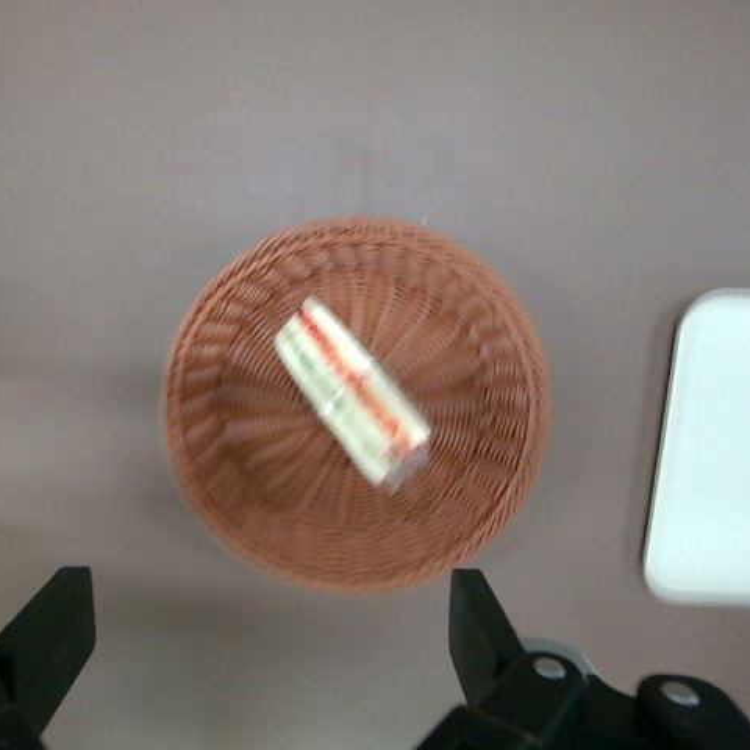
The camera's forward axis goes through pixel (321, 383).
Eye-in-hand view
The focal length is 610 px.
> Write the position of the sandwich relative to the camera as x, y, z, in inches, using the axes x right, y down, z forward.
0.8, 0.3, 16.3
